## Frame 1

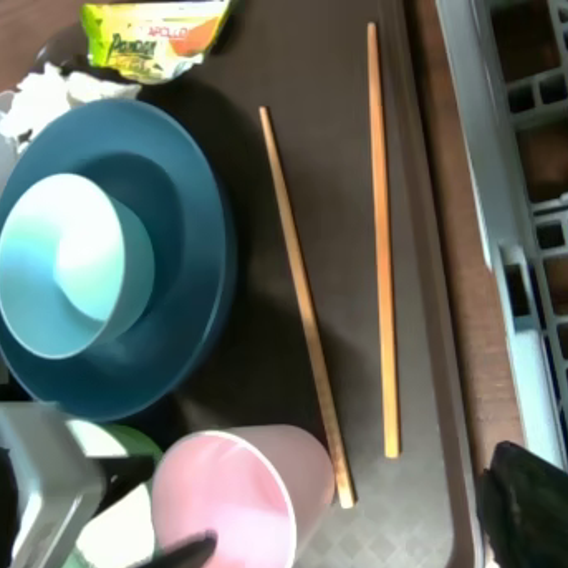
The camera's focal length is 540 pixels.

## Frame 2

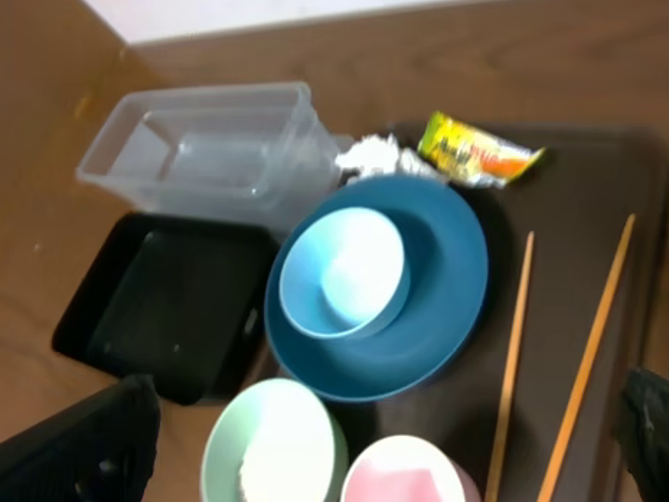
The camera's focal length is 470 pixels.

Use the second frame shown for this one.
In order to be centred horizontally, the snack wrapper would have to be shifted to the left.
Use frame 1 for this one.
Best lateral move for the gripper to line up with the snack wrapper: left.
